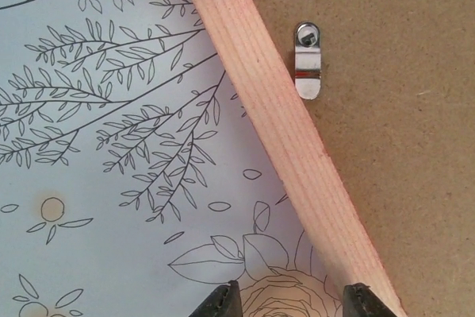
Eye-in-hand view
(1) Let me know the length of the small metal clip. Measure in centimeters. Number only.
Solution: 2.3
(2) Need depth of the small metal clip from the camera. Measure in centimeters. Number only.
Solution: 10.3
